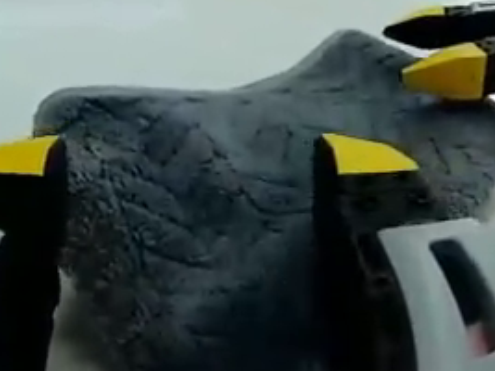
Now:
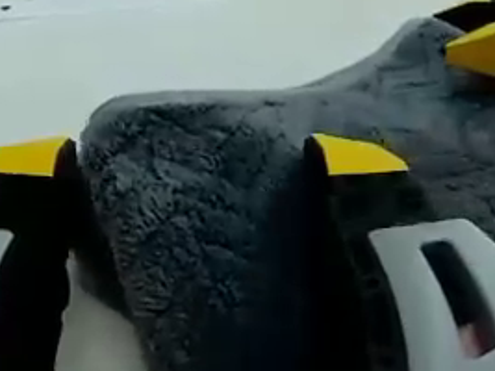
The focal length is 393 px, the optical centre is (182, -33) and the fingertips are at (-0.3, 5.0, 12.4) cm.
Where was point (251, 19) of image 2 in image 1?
[202, 34]
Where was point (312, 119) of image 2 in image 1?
[231, 116]
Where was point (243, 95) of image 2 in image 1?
[172, 92]
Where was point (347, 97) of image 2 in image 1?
[269, 98]
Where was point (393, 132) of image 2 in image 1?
[309, 129]
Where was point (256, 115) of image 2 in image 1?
[177, 109]
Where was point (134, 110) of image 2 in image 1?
[74, 98]
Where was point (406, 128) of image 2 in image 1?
[321, 126]
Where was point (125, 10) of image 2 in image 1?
[84, 23]
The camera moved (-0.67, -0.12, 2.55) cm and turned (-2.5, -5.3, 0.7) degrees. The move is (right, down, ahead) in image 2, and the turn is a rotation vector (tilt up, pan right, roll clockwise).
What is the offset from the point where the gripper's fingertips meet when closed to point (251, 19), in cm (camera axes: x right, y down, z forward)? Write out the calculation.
Same point in image 1: (202, 34)
Lens distortion: too large to triangulate
Depth by eye ~ 38.2 cm
Right of the camera = (x - centre x) * depth / focal length = (251 - 182) * 38.2 / 393 = 6.7 cm
Down from the camera = (y - centre y) * depth / focal length = (19 - (-33)) * 38.2 / 393 = 5.1 cm
Offset = (right, down, depth) - fingertips = (6.7, 5.1, 38.2) - (-0.3, 5.0, 12.4) = (7.0, 0.1, 25.8) cm
Would the fingertips close on that exact spot? no
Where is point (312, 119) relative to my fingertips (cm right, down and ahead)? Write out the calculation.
Same point in image 1: (231, 116)
Lens distortion: too large to triangulate
Depth by eye ~ 13.9 cm
Right of the camera ~ 5.0 cm
Down from the camera ~ 5.9 cm
Offset = (right, down, depth) - fingertips = (5.0, 5.9, 13.9) - (-0.3, 5.0, 12.4) = (5.3, 0.9, 1.5) cm
Would the fingertips close on that exact spot? no
